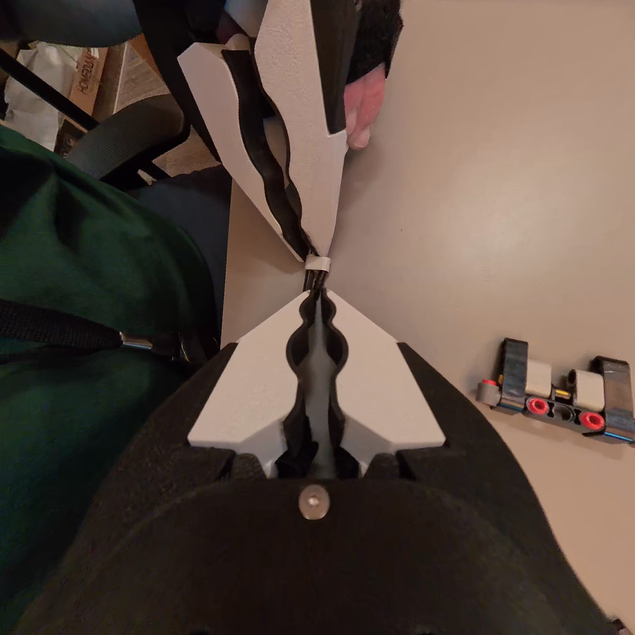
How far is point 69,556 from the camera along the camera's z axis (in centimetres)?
4.6

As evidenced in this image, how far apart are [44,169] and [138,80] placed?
2.001 m

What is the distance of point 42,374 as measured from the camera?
0.385 feet

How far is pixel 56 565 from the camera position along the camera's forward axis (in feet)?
0.389

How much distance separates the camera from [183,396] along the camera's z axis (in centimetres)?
7.4

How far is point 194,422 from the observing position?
6.8 cm

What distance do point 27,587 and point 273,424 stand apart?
0.146 meters

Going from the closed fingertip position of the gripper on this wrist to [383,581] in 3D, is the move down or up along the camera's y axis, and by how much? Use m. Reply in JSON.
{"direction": "down", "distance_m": 0.055}

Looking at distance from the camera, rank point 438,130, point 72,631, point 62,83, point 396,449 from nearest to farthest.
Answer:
point 72,631 < point 396,449 < point 438,130 < point 62,83

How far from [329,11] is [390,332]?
4.85 inches

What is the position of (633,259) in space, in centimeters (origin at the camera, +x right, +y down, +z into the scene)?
(13.2, -2.4, 11.2)

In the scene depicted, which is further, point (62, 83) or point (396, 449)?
point (62, 83)

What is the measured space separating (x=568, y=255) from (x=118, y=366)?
22.6cm

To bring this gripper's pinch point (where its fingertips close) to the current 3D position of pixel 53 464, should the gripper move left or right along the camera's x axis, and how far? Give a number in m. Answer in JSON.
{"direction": "left", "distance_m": 0.116}

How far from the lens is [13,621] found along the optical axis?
10.8cm

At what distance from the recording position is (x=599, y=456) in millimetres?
105

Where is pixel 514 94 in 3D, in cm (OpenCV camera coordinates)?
(10.3, -11.6, 13.9)

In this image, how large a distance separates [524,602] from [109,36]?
1.204 feet

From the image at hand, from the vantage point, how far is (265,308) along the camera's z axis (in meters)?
0.169

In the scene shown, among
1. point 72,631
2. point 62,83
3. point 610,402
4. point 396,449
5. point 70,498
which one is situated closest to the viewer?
point 72,631

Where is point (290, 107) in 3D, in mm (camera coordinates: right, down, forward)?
(-11, -82, 104)

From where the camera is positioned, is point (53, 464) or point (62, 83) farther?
point (62, 83)

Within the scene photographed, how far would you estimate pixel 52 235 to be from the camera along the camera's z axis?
131 mm

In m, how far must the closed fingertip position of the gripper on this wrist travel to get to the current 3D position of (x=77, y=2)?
0.266

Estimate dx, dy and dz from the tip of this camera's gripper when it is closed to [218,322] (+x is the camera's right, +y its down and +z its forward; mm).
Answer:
(-91, 19, 90)

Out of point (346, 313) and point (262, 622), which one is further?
point (346, 313)

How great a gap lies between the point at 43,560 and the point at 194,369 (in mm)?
99
